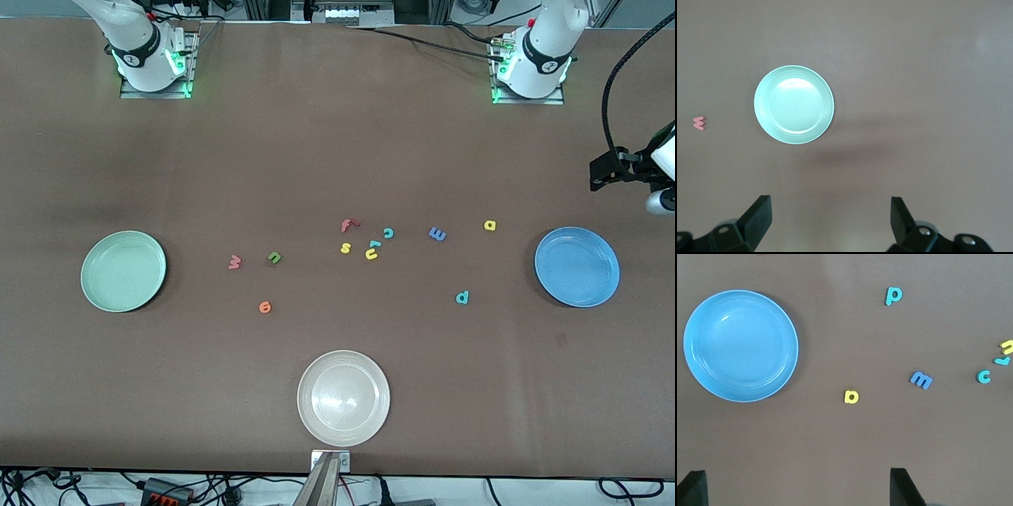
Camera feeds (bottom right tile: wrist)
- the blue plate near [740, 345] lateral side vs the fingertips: Left.
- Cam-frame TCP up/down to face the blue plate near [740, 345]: Up.
